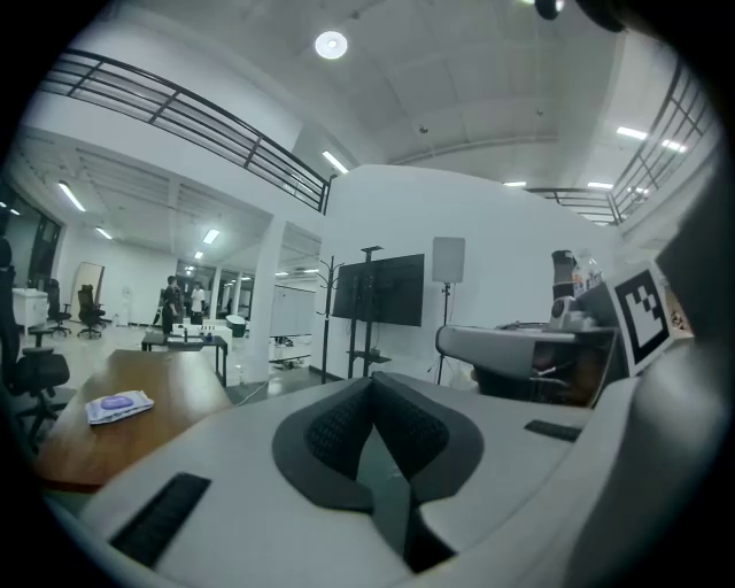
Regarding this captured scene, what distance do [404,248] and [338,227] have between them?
1350 mm

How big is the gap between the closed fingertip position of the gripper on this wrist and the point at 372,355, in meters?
1.865

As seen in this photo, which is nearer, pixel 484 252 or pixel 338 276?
pixel 484 252

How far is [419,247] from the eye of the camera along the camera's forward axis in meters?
2.087

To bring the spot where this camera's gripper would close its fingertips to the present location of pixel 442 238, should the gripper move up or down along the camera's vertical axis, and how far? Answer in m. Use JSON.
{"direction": "up", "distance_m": 0.514}

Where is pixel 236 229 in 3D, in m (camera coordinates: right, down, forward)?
(-2.913, -1.321, 3.142)

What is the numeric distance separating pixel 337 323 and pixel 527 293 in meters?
2.480

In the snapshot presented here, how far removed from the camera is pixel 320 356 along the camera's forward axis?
8.928ft

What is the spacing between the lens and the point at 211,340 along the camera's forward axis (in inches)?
69.15

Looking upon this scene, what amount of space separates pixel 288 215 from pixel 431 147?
4928 millimetres

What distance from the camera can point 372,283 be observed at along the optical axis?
1.797 m

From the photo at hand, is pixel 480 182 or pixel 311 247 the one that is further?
pixel 311 247

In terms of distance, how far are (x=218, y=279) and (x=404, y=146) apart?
747.2cm

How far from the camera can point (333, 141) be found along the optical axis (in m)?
3.410

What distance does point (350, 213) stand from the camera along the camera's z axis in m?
2.808

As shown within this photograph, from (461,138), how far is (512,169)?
2003mm

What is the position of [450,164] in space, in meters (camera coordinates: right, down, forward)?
(2.645, -4.068, 4.645)

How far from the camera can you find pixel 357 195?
2.794 metres

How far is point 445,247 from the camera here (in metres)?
1.464

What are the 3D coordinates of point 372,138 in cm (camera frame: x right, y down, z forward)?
(9.7, -458.8, 429.1)

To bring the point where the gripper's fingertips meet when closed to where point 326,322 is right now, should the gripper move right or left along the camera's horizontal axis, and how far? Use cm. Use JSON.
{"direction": "left", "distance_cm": 52.7}

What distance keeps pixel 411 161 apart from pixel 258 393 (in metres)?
7.150

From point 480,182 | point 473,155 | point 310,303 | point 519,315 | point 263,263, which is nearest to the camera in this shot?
point 519,315

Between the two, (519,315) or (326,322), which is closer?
(519,315)

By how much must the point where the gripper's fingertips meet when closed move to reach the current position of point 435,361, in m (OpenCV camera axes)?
(0.721, 0.737, 1.654)

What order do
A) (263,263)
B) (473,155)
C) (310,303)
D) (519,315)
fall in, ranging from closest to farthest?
(519,315), (263,263), (310,303), (473,155)

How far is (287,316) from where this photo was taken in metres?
2.995
